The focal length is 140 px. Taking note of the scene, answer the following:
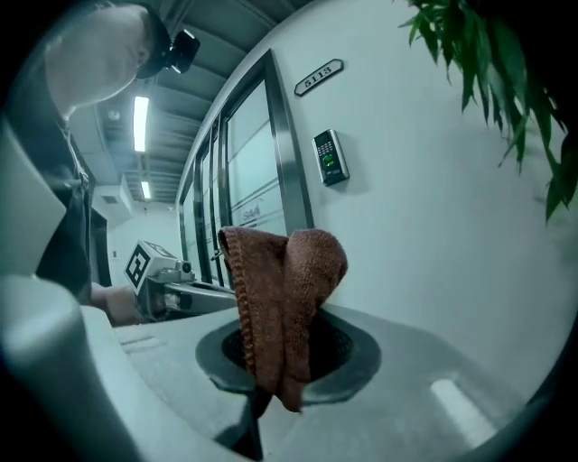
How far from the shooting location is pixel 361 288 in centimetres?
38.5

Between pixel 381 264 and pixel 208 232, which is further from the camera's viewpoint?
pixel 208 232

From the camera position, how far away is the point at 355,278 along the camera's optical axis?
0.401 meters

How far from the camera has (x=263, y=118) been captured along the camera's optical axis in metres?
0.778

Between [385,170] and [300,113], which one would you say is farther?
[300,113]

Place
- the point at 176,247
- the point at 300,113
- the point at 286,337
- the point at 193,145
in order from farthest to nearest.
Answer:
the point at 176,247
the point at 193,145
the point at 300,113
the point at 286,337

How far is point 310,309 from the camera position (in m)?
0.070

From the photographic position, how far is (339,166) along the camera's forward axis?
394 mm

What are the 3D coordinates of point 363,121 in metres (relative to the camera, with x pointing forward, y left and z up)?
(0.355, -0.246, 0.364)

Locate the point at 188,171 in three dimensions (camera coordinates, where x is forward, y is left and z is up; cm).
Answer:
(217.6, 198.1, 112.0)

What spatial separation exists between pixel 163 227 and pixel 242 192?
4.621 meters

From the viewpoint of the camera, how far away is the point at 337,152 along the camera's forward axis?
399 mm

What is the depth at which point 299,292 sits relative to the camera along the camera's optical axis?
2.77 inches

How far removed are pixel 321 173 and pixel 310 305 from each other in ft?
1.457

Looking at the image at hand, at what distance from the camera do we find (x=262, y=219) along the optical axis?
807mm

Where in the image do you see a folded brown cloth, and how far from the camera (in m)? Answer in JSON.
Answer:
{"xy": [282, 302], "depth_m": 0.069}

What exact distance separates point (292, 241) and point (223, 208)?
113.7 centimetres

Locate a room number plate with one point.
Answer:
(318, 78)

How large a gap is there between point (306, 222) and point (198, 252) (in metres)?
1.758
